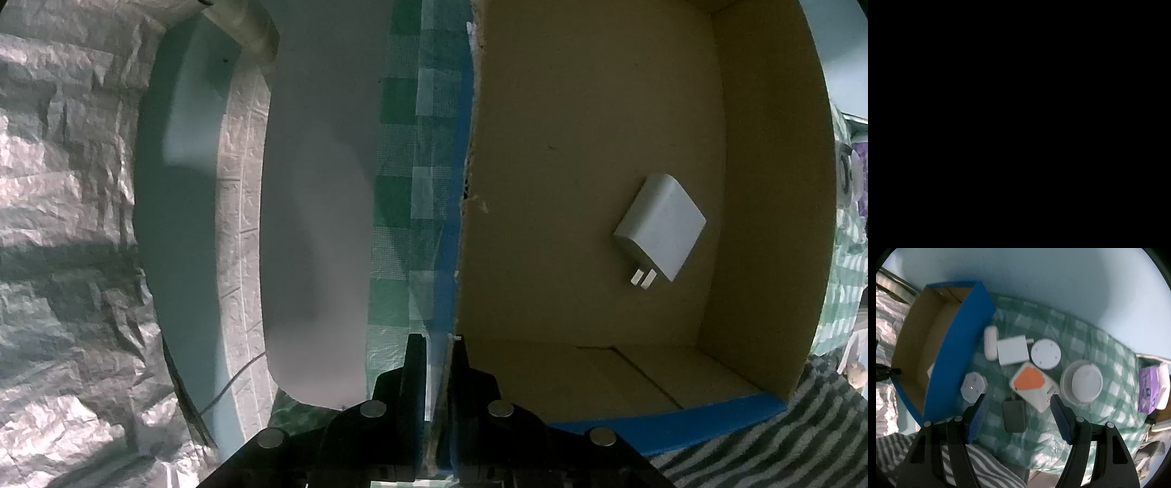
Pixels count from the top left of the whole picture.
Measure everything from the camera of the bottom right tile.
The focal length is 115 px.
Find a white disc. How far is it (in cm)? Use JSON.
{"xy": [1045, 354], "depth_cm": 21.0}
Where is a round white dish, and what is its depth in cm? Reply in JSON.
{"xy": [1082, 385], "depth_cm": 15.4}
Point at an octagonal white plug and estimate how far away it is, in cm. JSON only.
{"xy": [973, 387], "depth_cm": 22.4}
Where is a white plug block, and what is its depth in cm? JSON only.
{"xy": [1013, 352], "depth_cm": 21.6}
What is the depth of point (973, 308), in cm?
17.1
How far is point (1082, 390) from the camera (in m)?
0.154
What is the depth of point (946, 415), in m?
0.204
